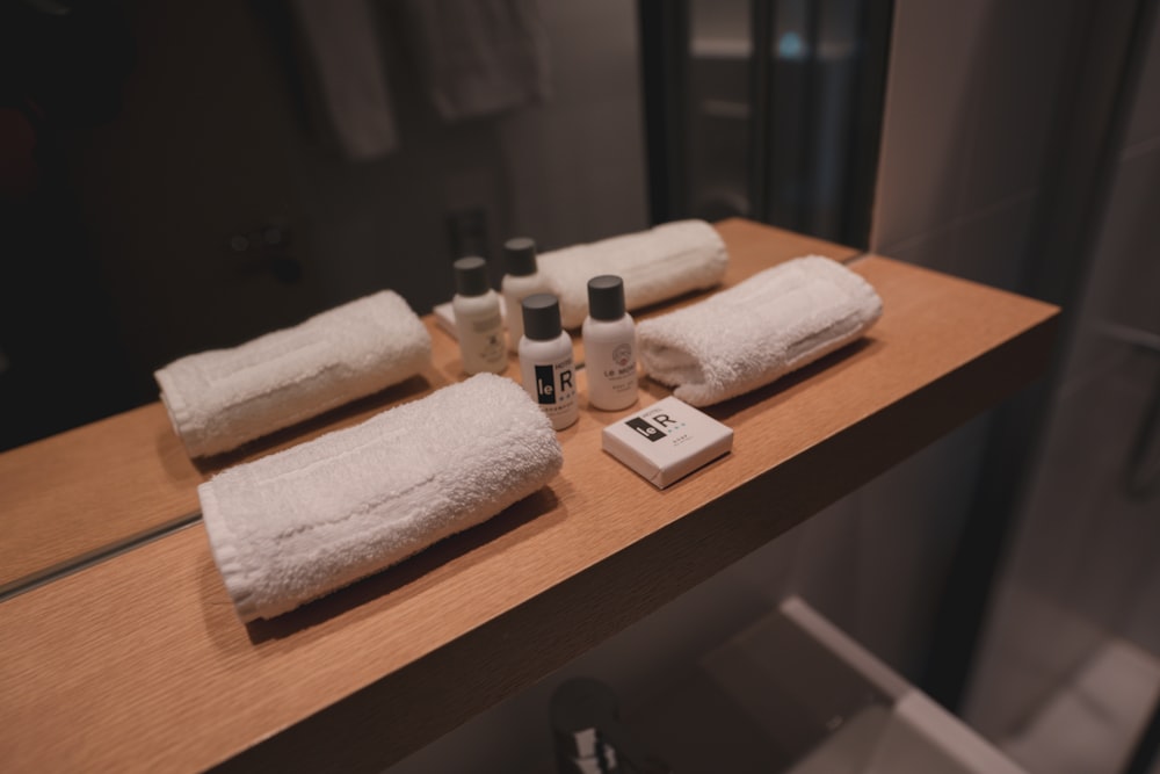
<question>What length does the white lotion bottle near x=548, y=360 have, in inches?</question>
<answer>Around 2.8 inches</answer>
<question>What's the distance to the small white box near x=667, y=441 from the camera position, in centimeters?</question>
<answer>Around 45.6 centimeters</answer>
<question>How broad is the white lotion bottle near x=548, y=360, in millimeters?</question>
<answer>Around 27 millimeters</answer>
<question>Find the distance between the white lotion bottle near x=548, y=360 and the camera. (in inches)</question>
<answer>Around 18.3 inches</answer>
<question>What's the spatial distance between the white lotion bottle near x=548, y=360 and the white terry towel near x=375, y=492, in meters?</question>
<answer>Around 0.119 meters</answer>
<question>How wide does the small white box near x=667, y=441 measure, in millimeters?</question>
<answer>Around 44 millimeters</answer>
